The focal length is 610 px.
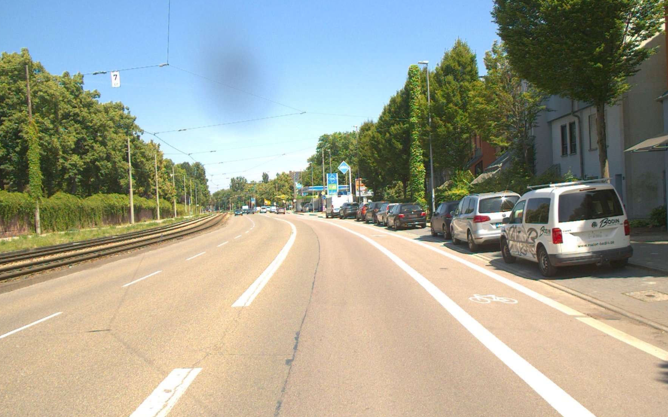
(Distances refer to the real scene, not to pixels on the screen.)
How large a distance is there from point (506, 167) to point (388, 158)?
2449 centimetres

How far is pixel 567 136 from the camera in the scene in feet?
99.2

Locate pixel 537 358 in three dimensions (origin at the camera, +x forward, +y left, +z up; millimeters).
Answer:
(6289, -2116, -1489)

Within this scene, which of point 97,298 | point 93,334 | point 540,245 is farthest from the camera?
point 540,245

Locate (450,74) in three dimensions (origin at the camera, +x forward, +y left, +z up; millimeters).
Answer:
(39544, -7629, 8354)

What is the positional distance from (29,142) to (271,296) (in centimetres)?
4943

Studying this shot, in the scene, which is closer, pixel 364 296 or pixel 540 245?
pixel 364 296

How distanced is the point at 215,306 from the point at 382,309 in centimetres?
260

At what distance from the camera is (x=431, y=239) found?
24920 millimetres

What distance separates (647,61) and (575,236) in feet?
49.3

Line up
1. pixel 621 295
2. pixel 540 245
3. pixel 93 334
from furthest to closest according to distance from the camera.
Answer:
1. pixel 540 245
2. pixel 621 295
3. pixel 93 334

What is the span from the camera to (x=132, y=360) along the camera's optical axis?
6.53 metres

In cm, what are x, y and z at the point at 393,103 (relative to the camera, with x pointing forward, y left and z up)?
(5126, -500, 844)

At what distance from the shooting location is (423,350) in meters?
6.66

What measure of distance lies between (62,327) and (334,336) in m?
4.28

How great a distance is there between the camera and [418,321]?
26.7 ft

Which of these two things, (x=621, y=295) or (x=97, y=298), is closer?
(x=621, y=295)

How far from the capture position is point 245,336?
24.1ft

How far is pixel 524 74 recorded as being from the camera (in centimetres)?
2188

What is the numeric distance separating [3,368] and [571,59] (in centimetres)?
1836

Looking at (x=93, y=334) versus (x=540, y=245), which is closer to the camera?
(x=93, y=334)

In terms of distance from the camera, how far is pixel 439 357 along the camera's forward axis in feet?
20.6

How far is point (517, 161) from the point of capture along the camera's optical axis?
3250 centimetres
